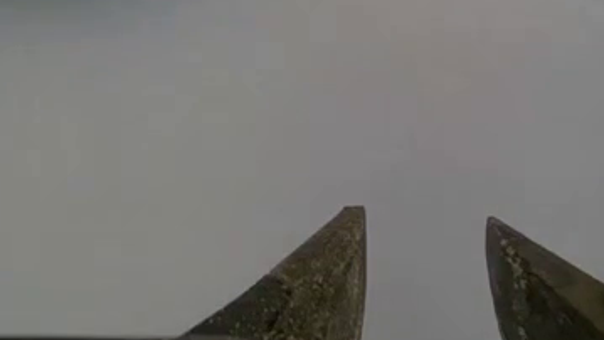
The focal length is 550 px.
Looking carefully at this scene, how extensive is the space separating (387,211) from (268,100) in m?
0.058

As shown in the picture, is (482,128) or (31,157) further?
(31,157)

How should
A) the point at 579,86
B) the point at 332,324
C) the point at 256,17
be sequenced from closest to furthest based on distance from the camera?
the point at 332,324, the point at 579,86, the point at 256,17

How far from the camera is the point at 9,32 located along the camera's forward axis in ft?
0.722

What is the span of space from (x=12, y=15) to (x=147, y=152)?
7.9 centimetres

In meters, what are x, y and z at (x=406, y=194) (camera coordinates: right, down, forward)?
(0.036, 0.008, 0.184)

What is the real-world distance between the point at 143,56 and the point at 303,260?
0.492 ft

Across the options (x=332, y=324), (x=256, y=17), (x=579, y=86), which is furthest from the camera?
(x=256, y=17)

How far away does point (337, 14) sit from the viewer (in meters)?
0.193

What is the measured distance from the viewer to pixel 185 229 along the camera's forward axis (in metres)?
0.200

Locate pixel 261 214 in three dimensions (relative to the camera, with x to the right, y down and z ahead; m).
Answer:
(-0.013, 0.015, 0.194)

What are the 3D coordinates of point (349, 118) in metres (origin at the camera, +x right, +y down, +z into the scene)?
(0.017, -0.018, 0.190)

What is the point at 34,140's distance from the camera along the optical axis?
214mm

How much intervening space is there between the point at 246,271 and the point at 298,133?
0.167 ft

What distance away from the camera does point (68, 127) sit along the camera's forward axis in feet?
0.695

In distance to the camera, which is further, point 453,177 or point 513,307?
point 453,177

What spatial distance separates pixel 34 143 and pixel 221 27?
82 millimetres

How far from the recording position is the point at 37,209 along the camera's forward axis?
0.212 m

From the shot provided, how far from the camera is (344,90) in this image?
19.1 centimetres

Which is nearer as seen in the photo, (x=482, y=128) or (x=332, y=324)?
(x=332, y=324)

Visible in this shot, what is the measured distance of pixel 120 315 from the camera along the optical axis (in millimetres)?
202

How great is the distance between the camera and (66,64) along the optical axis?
8.43 inches
